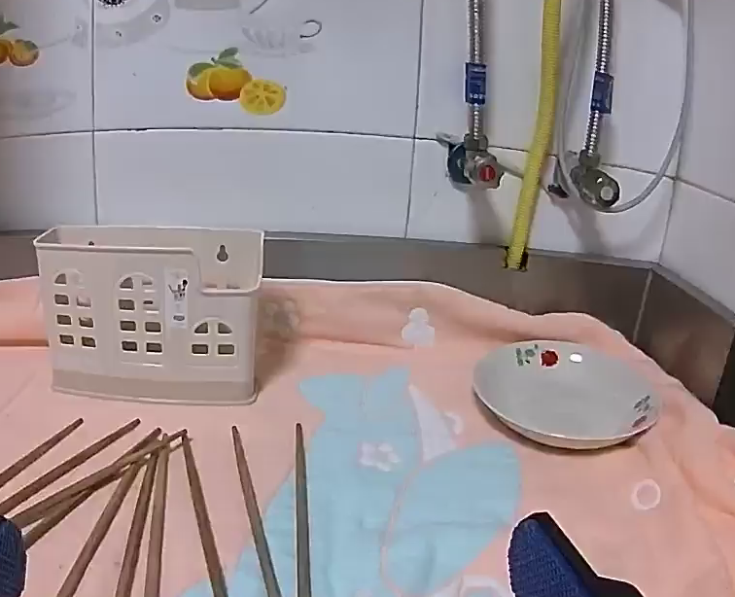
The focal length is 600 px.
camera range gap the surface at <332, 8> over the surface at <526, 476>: 0.094 meters
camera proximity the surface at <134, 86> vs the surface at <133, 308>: The surface at <133, 308>
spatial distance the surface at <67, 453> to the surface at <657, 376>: 0.547 meters
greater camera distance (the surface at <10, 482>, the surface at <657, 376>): The surface at <657, 376>
